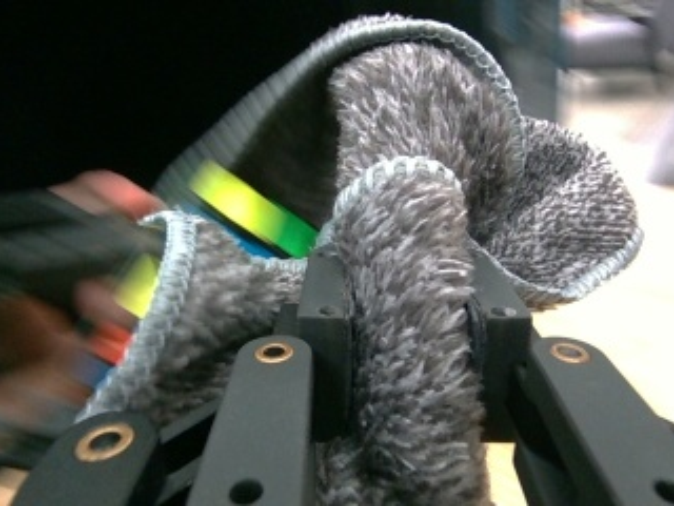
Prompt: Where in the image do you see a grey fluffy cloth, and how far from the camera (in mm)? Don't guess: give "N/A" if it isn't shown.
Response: (418, 285), 77 mm

